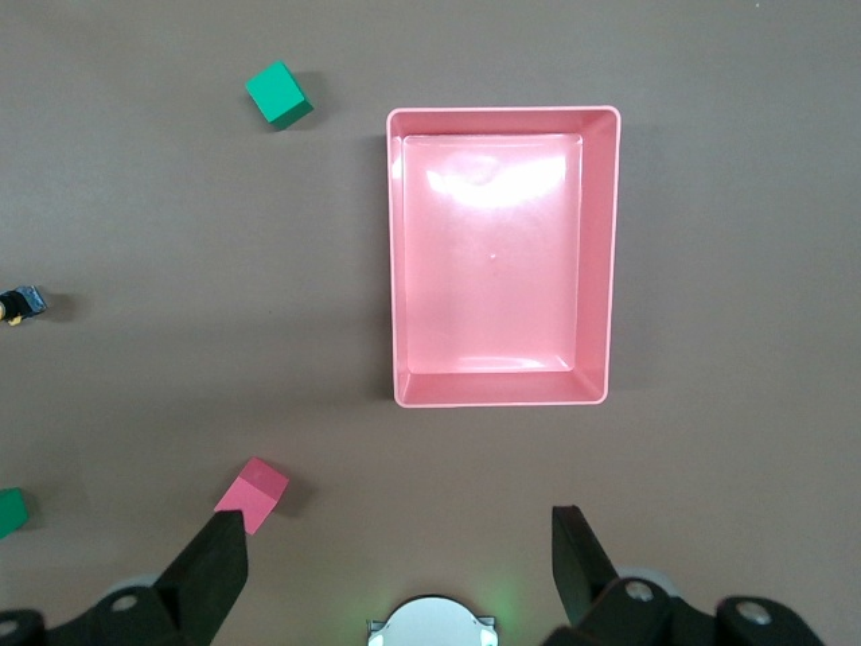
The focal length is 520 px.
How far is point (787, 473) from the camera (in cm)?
71.5
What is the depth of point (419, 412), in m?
0.695
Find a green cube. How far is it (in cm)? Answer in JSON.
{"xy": [277, 93], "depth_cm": 56.8}
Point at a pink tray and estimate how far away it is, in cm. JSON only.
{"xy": [505, 256], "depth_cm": 65.4}
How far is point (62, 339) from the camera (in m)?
0.673
